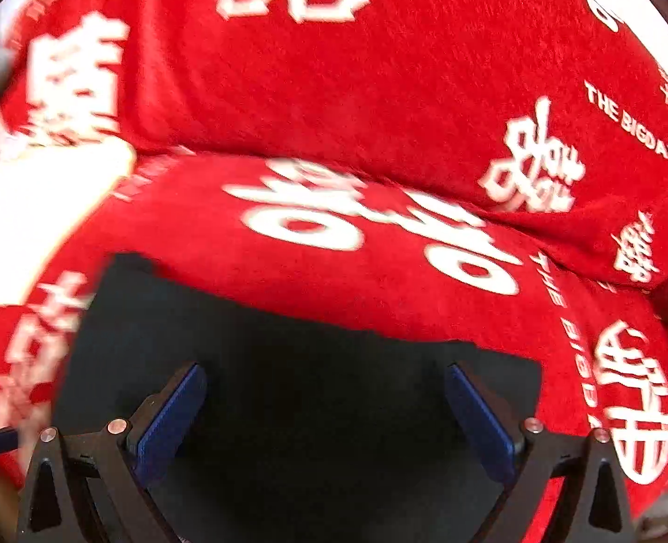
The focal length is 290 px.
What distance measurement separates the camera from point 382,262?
0.907 feet

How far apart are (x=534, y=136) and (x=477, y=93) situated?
10.5 cm

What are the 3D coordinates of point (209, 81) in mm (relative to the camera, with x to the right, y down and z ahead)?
(-166, -263, 304)

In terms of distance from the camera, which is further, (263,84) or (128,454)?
(263,84)

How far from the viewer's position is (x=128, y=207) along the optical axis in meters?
0.287

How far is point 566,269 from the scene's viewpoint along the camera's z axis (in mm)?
375

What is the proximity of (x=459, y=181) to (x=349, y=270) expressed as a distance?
8.92 inches

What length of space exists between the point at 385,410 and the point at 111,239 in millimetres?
310

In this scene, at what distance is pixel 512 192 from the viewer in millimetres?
347

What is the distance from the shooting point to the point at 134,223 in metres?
0.266

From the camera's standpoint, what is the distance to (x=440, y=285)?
27.1cm

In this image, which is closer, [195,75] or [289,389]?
[289,389]

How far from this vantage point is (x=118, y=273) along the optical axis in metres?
0.152

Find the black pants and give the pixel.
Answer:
(312, 384)

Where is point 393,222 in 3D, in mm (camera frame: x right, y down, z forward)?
(69, -57, 328)

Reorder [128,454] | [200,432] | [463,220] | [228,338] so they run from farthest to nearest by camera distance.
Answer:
[463,220], [228,338], [200,432], [128,454]

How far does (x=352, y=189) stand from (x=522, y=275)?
0.828 ft

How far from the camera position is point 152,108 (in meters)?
0.338
